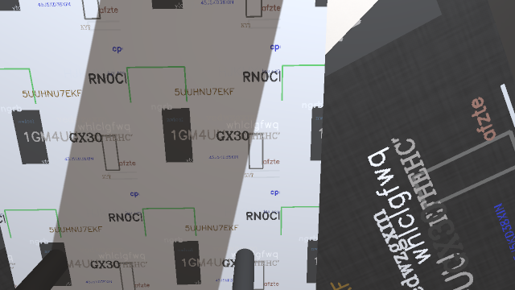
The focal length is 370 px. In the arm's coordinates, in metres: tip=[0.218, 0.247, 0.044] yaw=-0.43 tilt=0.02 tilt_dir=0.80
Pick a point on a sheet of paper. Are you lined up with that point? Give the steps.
Sheet of paper: pixel (162, 140)
Spot straight below the gripper: (187, 182)
Error right in the image ≈ -0.014 m
Error up in the image ≈ 0.028 m
Image right, in the arm's axes = (cos(yaw), sin(yaw)) = (cos(-0.43), sin(-0.43)) = (0.909, -0.417)
Image up, in the arm's axes = (-sin(yaw), cos(yaw)) = (0.417, 0.909)
Move = error right * image right + error up * image up = -0.014 * (0.909, -0.417) + 0.028 * (0.417, 0.909) = (-0.001, 0.031) m
New position = tip + move = (0.218, 0.247) + (-0.001, 0.031) = (0.217, 0.278) m
Length of the move = sqrt((-0.001)^2 + 0.031^2) = 0.031 m
Lined up (within 0.02 m)? 0.031 >= 0.02, so no
